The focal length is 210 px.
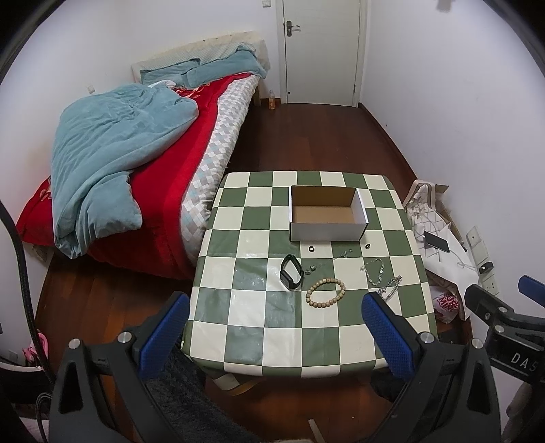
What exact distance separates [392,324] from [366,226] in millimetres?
412

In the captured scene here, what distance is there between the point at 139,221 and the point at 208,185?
25.5 centimetres

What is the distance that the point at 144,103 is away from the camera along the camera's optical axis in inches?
30.08

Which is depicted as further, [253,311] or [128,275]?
[128,275]

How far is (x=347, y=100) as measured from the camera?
2.049 metres

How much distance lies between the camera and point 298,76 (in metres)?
1.855

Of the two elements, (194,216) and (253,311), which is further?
(194,216)

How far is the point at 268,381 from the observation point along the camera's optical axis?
67.2 cm

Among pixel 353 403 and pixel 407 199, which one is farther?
pixel 407 199

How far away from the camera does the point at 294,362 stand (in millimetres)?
349

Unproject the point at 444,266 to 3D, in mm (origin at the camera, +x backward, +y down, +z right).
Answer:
(-640, 140, 695)

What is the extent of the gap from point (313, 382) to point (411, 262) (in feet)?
1.938

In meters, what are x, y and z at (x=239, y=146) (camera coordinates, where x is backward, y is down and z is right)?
(-1.597, -0.704, -0.289)

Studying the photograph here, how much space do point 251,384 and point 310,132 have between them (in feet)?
6.053

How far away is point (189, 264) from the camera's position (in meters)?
0.656

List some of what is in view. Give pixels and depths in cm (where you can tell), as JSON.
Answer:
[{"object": "closed white door", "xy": [322, 51]}, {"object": "wooden bead bracelet", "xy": [325, 293]}, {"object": "gem bracelet", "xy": [374, 271]}, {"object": "red cover", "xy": [160, 191], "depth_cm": 57.0}, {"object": "green-and-white checkered table", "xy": [238, 327], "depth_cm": 39.5}, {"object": "silver chain bracelet", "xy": [390, 286]}]

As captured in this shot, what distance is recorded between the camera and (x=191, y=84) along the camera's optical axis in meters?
1.453

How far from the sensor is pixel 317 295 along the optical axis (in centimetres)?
42.8
